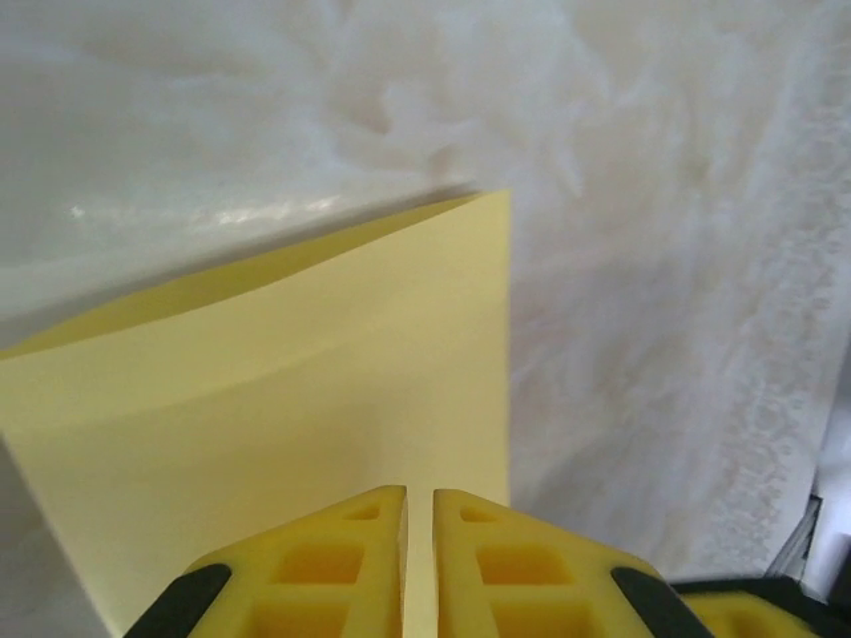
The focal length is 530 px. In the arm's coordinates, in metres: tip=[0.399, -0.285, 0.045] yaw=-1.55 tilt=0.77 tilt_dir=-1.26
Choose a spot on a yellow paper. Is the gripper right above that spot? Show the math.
Yellow paper: pixel (196, 415)
Where the gripper would land: (339, 460)
Offset right in the picture ≈ -0.029 m
Offset up in the picture ≈ 0.019 m
Picture right, in the arm's axes = (cos(yaw), sin(yaw)) = (cos(-1.55), sin(-1.55)) = (0.021, -1.000)
Picture up, in the arm's axes = (-sin(yaw), cos(yaw)) = (1.000, 0.021)
Move = offset right × picture right + offset up × picture up = -0.029 × (0.021, -1.000) + 0.019 × (1.000, 0.021) = (0.018, 0.029) m
Target = tip + move = (0.399, -0.285) + (0.018, 0.029) = (0.417, -0.256) m
Length of the move = √(0.018² + 0.029²) = 0.034 m
Lined up (within 0.02 m)? 0.034 ≥ 0.02, so no
